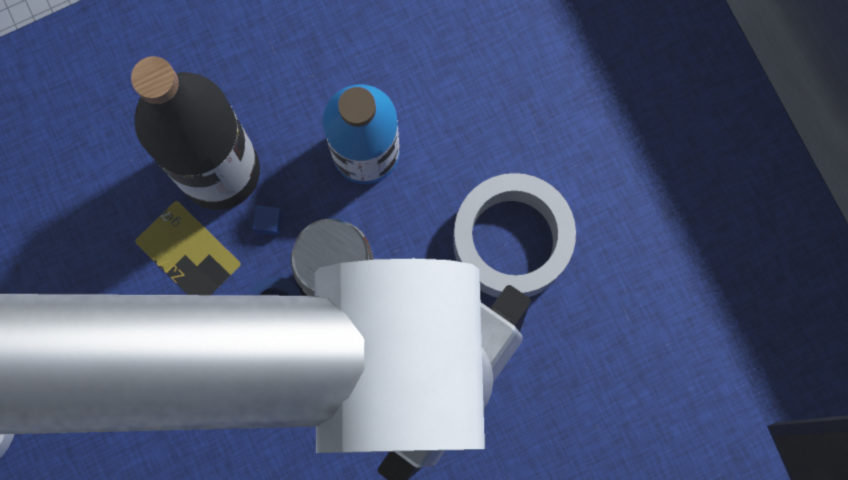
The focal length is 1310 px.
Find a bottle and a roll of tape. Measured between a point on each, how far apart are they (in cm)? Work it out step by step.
Bottle: pixel (362, 133), depth ≈ 108.2 cm
Roll of tape: pixel (528, 195), depth ≈ 117.5 cm
Offset across the image ≈ 15.2 cm
Depth offset = 117.5 - 108.2 = 9.3 cm
Total distance = sqrt(offset across the image^2 + depth offset^2) = sqrt(15.2^2 + 9.3^2) = 17.8 cm
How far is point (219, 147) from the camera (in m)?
1.030
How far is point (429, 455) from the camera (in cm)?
76.8
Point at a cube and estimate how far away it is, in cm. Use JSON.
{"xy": [267, 220], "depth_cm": 118.7}
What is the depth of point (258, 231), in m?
1.197
